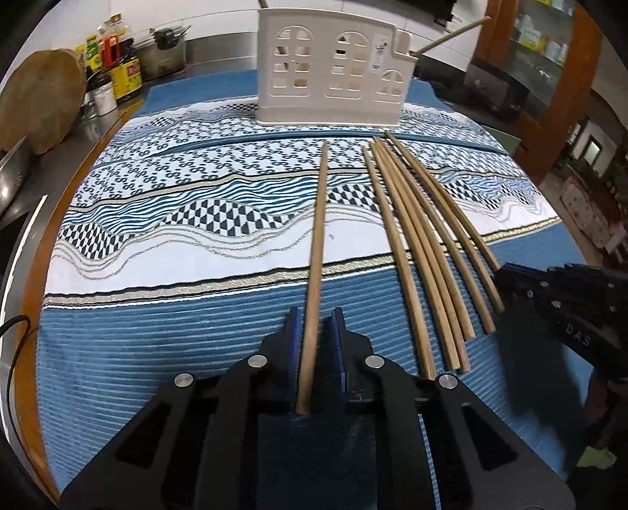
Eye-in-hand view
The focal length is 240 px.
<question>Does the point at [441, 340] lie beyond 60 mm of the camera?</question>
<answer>yes</answer>
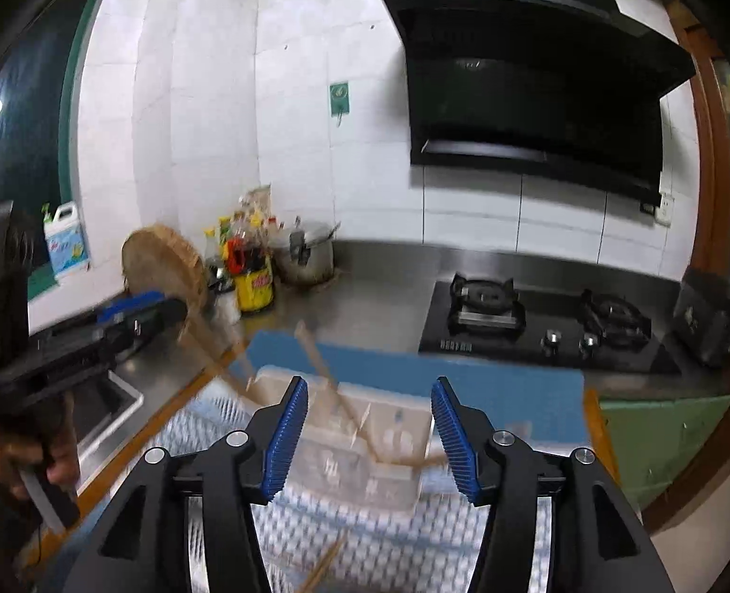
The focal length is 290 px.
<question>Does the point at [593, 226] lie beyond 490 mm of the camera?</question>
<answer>yes</answer>
